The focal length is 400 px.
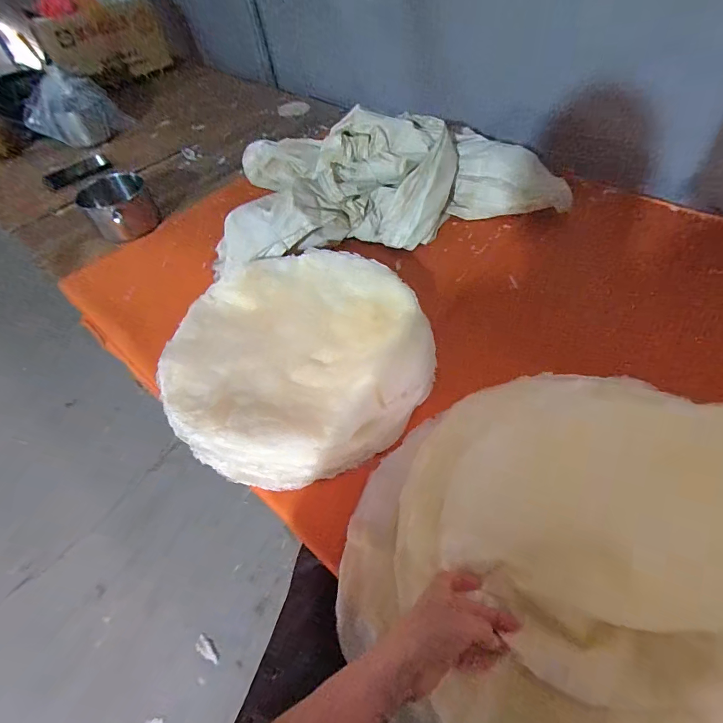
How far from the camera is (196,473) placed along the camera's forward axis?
1099 millimetres

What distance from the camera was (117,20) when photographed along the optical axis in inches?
55.17

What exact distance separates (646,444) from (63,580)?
4.669 ft

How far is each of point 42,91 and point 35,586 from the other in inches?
51.61

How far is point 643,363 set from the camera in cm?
60.1

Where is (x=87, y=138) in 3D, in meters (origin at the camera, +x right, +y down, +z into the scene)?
(-0.765, -0.623, 1.109)

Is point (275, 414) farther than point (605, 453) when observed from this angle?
Yes

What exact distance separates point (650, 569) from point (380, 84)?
4.355 ft

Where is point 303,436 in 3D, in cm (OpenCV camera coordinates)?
(-6.8, 8.8, 46.7)

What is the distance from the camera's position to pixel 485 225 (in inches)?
30.52

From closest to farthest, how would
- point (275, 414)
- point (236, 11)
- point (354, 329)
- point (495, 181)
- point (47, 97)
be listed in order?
1. point (275, 414)
2. point (354, 329)
3. point (495, 181)
4. point (47, 97)
5. point (236, 11)

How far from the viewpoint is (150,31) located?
1.438 metres

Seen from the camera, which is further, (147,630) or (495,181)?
(147,630)

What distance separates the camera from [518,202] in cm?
75.3

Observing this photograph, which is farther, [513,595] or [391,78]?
[391,78]

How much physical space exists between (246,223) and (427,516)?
0.542 meters

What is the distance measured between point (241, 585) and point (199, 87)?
157.5 cm

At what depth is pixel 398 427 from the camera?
1.623 ft

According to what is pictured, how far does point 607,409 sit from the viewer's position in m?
0.432

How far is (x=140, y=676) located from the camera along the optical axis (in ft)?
2.935

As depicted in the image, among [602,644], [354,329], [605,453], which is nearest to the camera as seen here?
[602,644]

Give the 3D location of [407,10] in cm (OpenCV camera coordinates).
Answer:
(11.9, -91.6, 103.6)

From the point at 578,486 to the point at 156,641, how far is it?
101.9cm
